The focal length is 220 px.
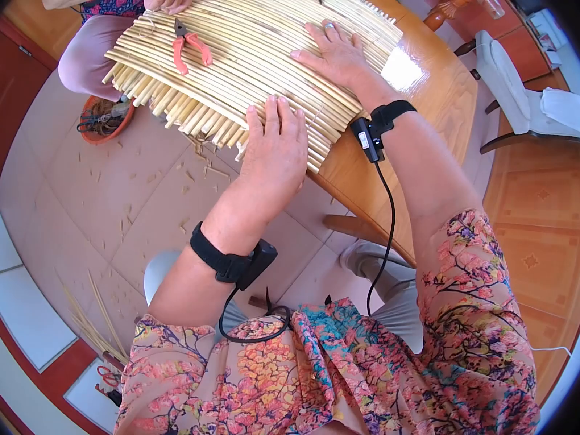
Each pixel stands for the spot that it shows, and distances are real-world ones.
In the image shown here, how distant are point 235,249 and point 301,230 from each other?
73.6cm

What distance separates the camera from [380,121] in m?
0.249

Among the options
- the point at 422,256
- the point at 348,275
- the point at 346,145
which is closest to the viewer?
the point at 422,256

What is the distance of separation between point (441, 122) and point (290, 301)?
0.722 meters

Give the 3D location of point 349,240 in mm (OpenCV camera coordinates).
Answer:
(223, 85, 812)

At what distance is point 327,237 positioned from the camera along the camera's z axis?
81.3cm

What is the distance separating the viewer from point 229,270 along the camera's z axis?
232 millimetres

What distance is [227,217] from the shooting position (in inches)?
8.58

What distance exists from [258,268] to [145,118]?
2.462 ft

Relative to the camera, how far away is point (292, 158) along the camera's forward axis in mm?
241

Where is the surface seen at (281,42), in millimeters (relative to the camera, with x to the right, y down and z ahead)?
(-8, -282, 277)

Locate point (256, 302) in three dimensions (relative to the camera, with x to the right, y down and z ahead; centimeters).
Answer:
(-11.5, 30.1, 74.6)

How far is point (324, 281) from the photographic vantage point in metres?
0.792

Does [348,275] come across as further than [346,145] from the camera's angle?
Yes

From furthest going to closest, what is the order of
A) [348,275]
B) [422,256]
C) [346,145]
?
[348,275], [346,145], [422,256]

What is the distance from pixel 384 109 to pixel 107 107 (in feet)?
3.105

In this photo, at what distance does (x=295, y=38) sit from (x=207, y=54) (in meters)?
0.150

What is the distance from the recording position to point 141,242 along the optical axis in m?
0.669

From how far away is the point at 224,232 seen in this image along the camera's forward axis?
0.718ft

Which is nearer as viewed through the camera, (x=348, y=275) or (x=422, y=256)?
(x=422, y=256)

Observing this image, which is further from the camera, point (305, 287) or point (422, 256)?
point (305, 287)

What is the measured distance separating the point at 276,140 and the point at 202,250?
0.480 ft

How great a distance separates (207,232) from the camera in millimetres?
224
